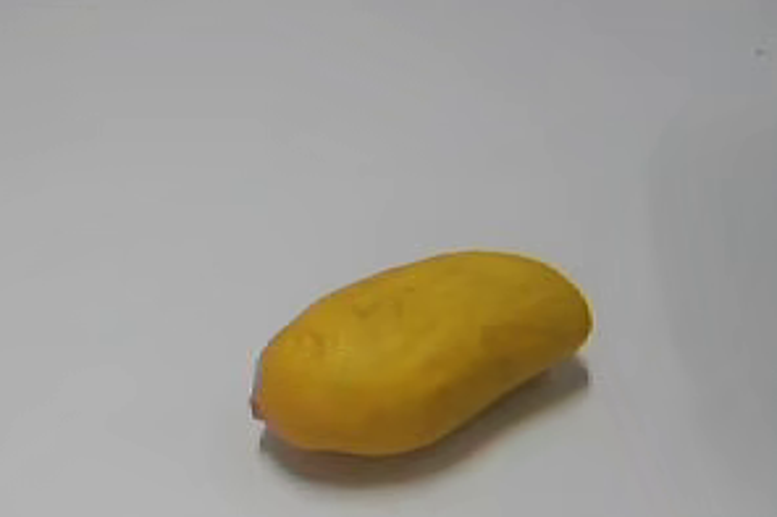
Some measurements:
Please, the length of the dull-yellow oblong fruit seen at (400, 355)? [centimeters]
Approximately 10.3 cm.
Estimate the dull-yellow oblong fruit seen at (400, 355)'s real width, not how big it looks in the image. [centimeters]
Approximately 5.5 cm.
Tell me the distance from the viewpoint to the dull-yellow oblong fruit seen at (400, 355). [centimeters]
Approximately 38.9 cm.
